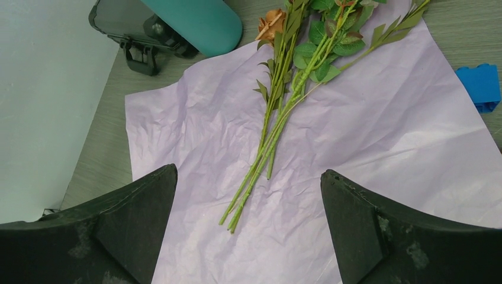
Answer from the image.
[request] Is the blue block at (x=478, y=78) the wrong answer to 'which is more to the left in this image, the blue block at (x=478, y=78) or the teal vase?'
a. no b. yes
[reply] b.
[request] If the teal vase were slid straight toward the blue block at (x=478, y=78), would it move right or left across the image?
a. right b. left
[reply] a.
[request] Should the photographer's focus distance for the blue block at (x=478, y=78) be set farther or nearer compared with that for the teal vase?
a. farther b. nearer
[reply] b.
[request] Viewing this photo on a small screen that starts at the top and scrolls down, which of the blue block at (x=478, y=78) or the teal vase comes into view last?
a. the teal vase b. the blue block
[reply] b.
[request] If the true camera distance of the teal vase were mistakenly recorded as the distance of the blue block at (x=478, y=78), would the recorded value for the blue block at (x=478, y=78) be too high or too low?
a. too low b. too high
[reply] b.
